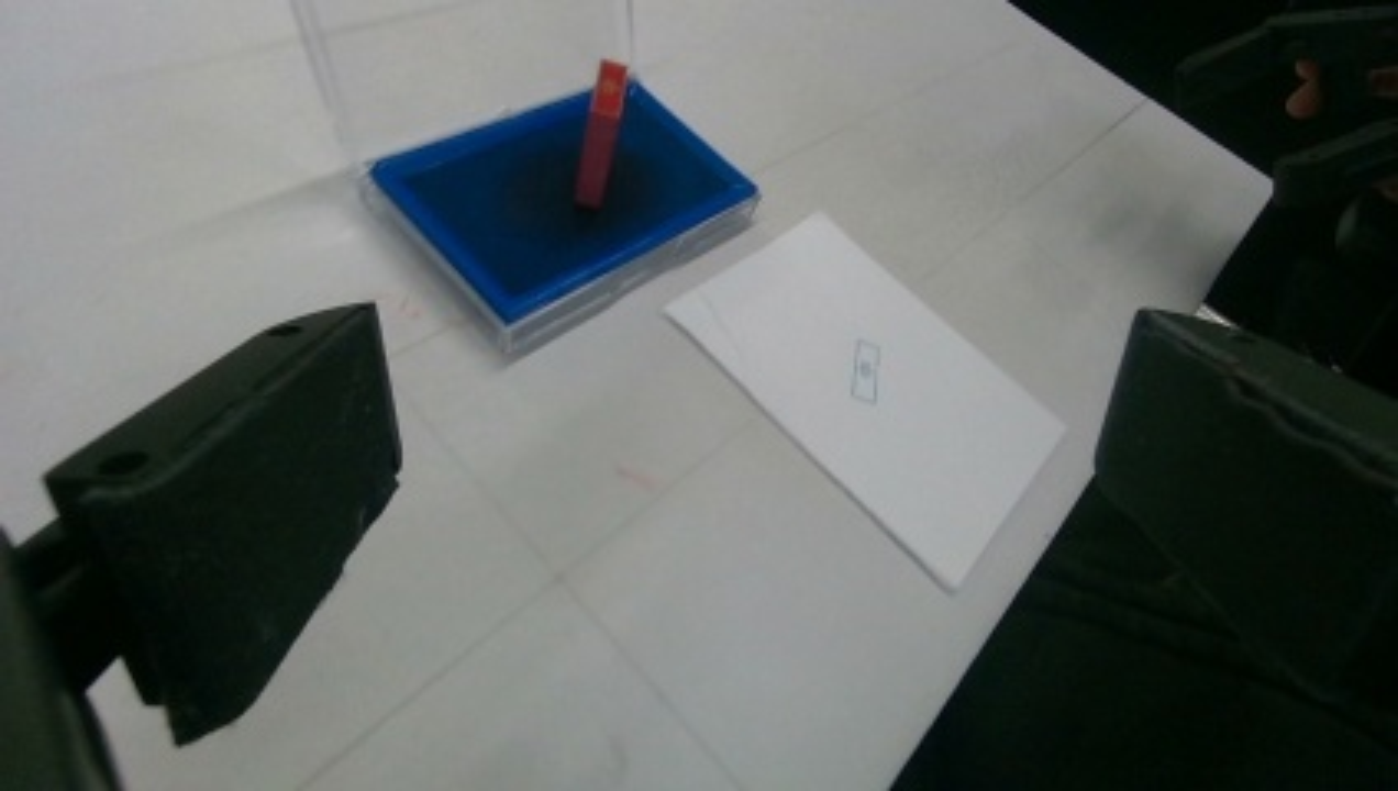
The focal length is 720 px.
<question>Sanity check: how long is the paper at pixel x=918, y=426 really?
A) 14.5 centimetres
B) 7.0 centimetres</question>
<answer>A</answer>
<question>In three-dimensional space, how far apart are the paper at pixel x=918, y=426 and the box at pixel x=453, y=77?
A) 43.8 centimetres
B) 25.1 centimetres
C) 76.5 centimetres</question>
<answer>B</answer>
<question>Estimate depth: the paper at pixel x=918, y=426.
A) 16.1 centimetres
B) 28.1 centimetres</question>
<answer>B</answer>
